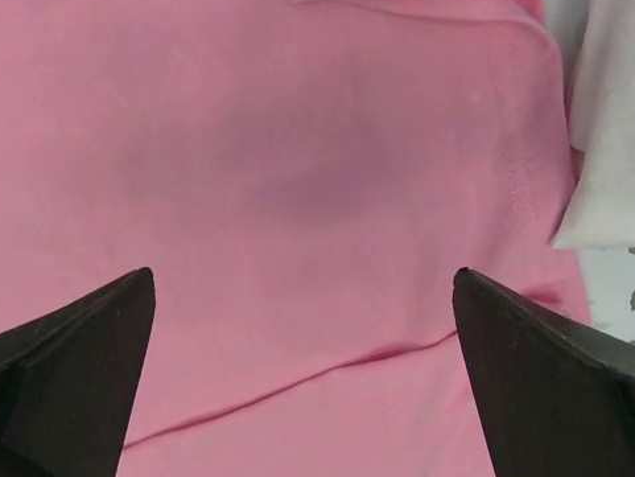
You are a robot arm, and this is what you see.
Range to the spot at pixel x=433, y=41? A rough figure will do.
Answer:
18cm
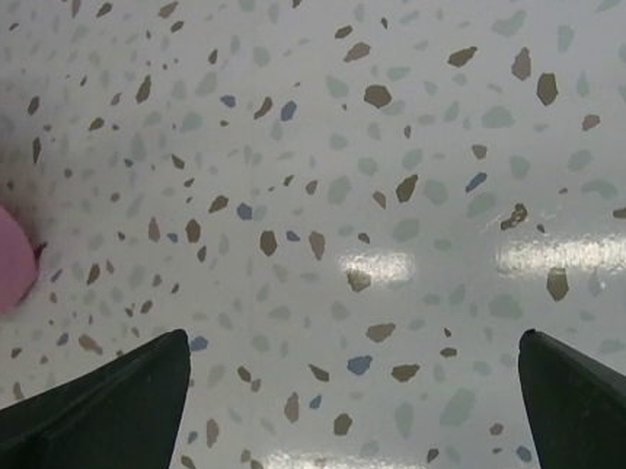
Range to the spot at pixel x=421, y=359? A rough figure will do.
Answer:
36cm
